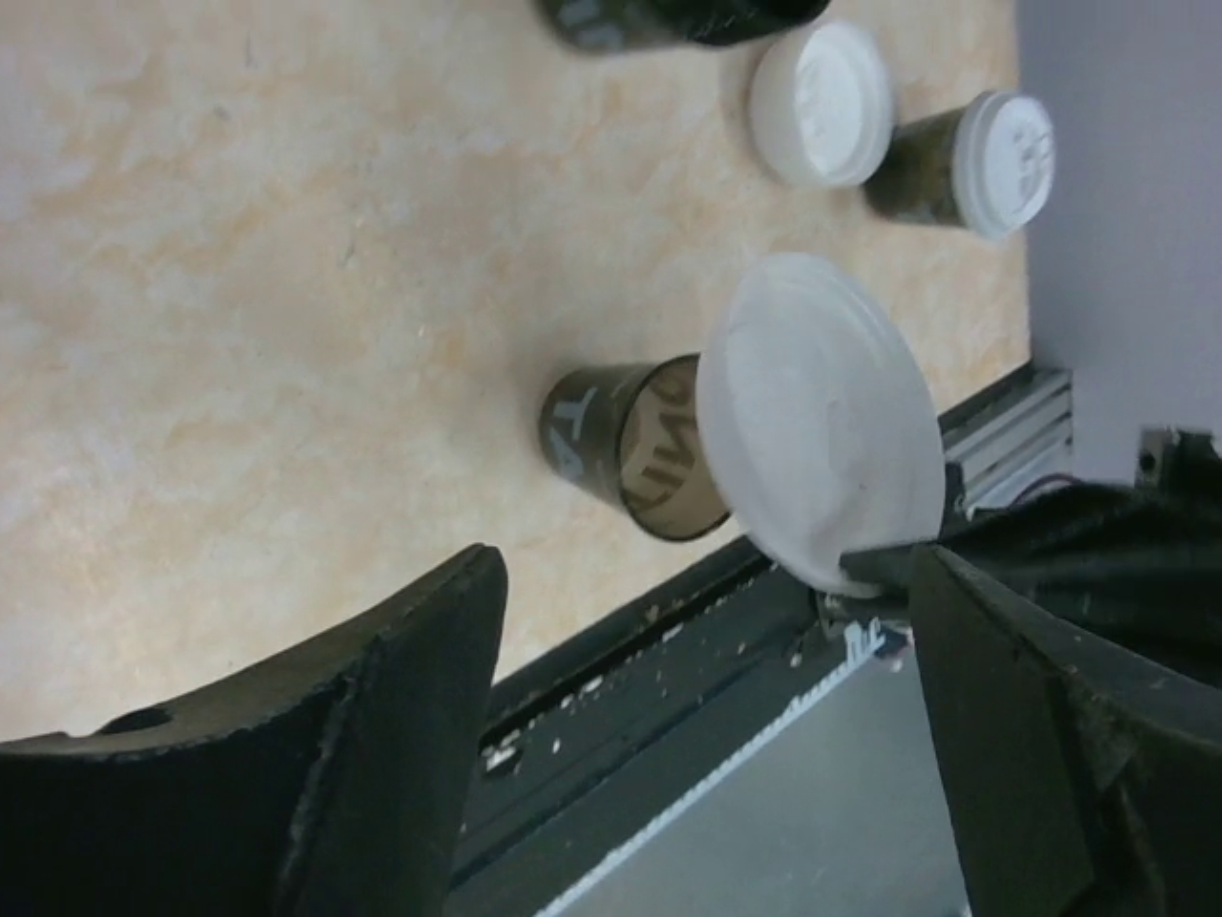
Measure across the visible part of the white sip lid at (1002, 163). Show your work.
True size ≈ 8.6 cm
Endpoints: (1002, 92), (1002, 237)
Size in pixels = 237 - 92 = 145 px
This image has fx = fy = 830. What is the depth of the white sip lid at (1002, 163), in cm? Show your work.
Depth = focal length × true size / size in pixels = 830 × 8.6 / 145 = 49.2 cm
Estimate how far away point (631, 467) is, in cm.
42.2
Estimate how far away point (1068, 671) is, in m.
0.087
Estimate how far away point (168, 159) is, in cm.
30.9
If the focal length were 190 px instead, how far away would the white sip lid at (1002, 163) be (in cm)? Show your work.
Depth = focal length × true size / size in pixels = 190 × 8.6 / 145 = 11.3 cm
